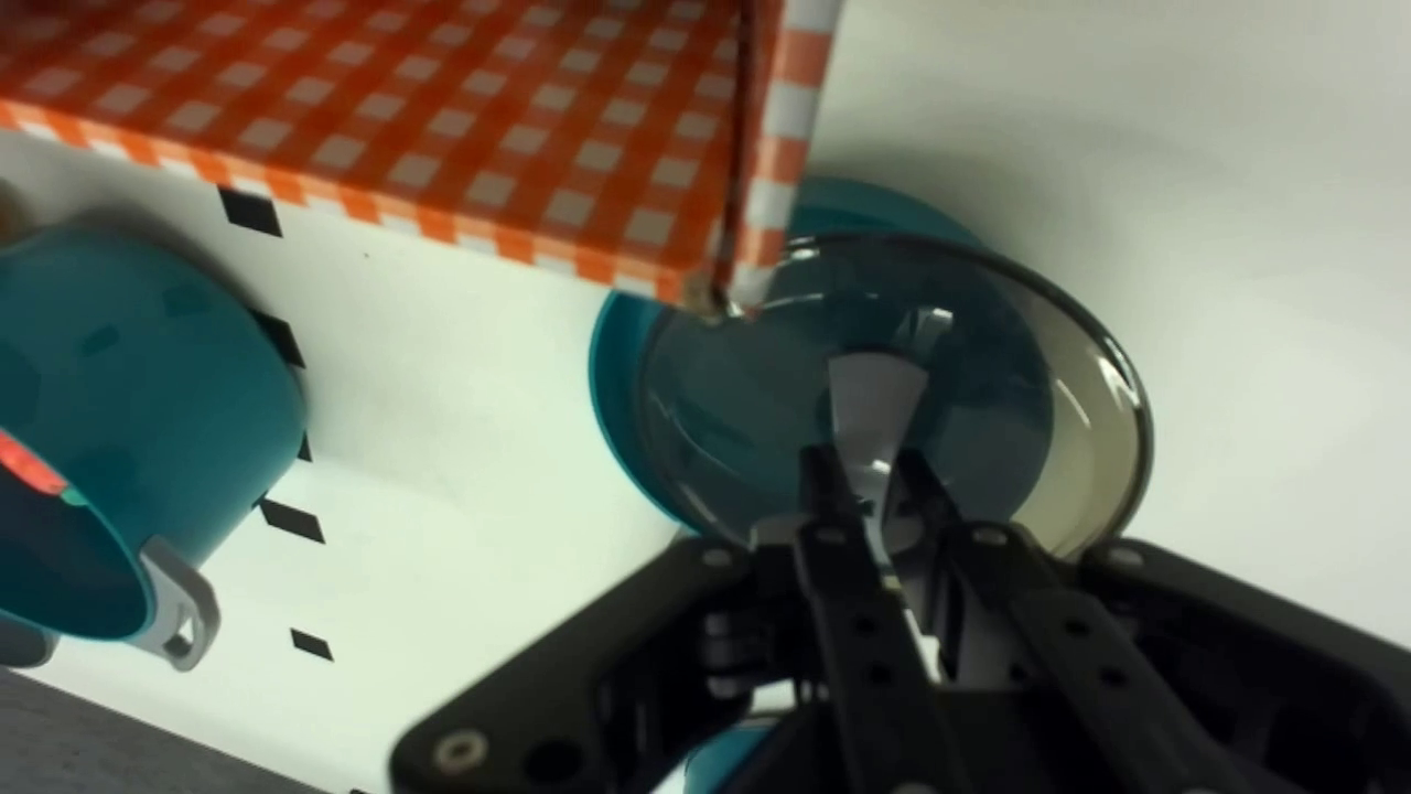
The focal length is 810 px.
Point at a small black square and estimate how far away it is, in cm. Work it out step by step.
Position in the image: (261, 218)
Endpoints: (222, 203), (277, 218)
Size in pixels = √((277 - 222)² + (218 - 203)²) = 57 px
Actual size ≈ 1.8 cm
Distance from the camera = focal length × actual size / size in pixels = 810 × 1.8 / 57 = 25.6 cm
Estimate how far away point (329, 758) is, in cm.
49.7
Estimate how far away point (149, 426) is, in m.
0.226
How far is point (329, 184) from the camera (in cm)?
10.9
